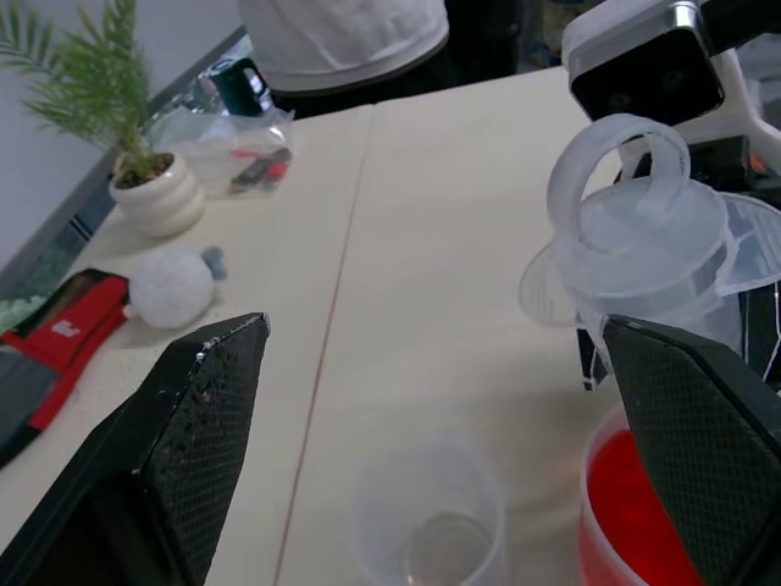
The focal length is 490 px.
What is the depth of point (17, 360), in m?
0.476
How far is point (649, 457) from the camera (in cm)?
8.5
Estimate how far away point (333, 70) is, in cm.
85.3
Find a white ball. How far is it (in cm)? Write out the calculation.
Position in the image: (172, 283)
Edges: (137, 313), (204, 262)
Size in the image = √((204 − 137)² + (313 − 262)²) = 84 px
Physical size ≈ 7.7 cm
Depth = focal length × physical size / size in the image = 490 × 7.7 / 84 = 44.9 cm
